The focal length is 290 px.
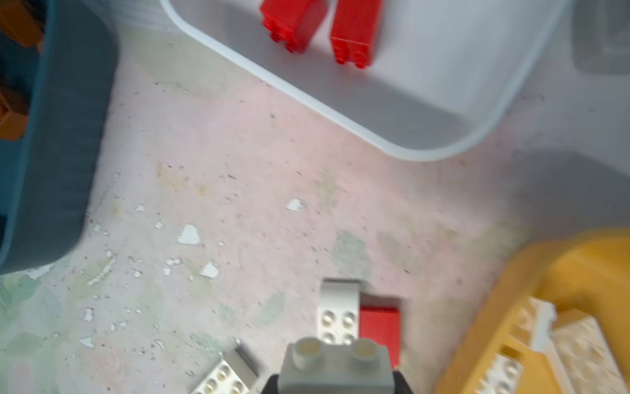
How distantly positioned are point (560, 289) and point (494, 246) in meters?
0.05

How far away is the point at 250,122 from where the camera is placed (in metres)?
0.26

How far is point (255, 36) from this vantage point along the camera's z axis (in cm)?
26.5

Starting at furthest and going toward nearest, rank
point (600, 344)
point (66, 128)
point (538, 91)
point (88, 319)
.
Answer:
1. point (88, 319)
2. point (66, 128)
3. point (538, 91)
4. point (600, 344)

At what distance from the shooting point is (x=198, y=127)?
274mm

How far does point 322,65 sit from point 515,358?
0.867ft

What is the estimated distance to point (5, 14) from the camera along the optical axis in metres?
0.28

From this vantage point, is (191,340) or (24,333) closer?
(191,340)

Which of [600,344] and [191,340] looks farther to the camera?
[191,340]

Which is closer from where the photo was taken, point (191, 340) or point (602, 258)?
point (602, 258)

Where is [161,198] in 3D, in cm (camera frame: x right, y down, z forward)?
(-13.9, 0.3, 27.6)

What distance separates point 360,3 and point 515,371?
0.885 ft

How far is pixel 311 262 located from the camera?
24.6 centimetres

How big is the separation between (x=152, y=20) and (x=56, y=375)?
32.8 centimetres

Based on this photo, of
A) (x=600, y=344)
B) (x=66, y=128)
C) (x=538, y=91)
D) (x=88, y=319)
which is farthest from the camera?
(x=88, y=319)

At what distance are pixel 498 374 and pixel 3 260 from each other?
0.37 m

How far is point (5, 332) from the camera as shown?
0.30m

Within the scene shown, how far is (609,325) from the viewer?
0.20 metres

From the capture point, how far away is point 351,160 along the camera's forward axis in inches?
9.64

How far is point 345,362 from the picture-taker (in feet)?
0.24

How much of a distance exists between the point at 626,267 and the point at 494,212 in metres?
0.09

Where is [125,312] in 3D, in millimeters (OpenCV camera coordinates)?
(-176, 102, 277)

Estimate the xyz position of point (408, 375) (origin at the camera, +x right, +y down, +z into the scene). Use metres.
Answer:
(0.076, 0.136, 0.225)
